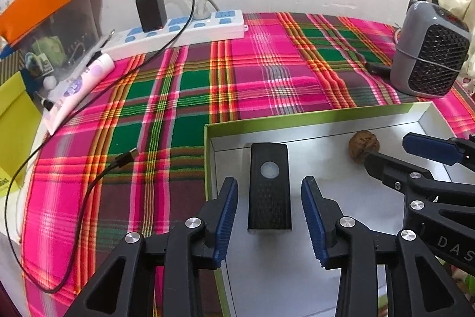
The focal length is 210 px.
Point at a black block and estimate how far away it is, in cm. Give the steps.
Position in the image: (269, 187)
Opposite edges: (249, 186), (289, 186)
Size in the image = 289 − 249 = 40 px
Actual size ≈ 2.7 cm
Depth = focal length × actual size / size in the image = 210 × 2.7 / 40 = 14.2 cm
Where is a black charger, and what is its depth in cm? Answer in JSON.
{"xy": [151, 9], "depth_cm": 24.8}
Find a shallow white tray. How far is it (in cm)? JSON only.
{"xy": [398, 121], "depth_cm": 19.8}
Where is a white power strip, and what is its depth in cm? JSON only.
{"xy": [210, 30], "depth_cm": 28.4}
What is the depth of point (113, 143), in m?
0.17
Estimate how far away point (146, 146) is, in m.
0.17
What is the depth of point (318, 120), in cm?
17.0
